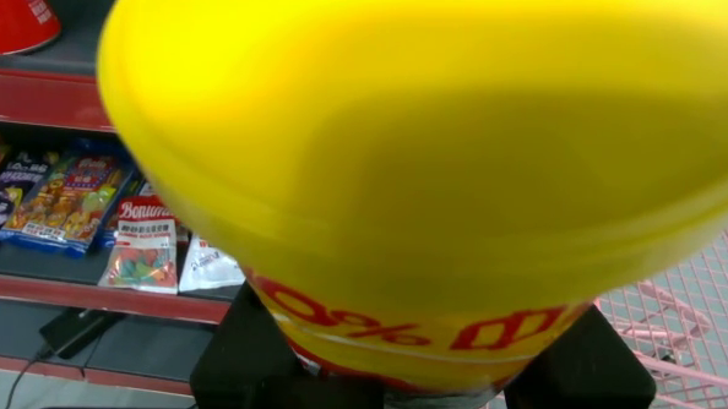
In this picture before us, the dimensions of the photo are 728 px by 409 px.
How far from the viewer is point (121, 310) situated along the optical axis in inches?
26.24

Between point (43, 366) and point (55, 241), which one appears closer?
point (55, 241)

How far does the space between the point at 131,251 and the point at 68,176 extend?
21.7cm

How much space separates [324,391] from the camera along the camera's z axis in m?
0.069

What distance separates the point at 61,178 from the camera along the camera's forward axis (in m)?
0.724

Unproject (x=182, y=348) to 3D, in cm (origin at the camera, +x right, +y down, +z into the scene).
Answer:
(-44.1, 34.9, 96.7)

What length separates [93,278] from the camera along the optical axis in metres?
0.646

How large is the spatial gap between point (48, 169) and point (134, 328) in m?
0.449

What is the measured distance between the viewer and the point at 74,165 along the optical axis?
0.739 meters

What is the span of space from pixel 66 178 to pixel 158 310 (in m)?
0.309

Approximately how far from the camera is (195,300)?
0.631 meters

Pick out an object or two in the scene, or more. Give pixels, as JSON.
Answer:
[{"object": "pink wire cart", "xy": [697, 338]}, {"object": "yellow lid", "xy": [428, 167]}]

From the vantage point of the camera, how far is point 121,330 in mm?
989

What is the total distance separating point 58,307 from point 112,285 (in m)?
0.522

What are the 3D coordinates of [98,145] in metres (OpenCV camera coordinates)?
(-0.516, -0.115, 0.774)

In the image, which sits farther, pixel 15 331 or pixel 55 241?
pixel 15 331

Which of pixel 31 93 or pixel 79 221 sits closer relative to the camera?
pixel 31 93

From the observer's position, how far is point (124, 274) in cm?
64.0
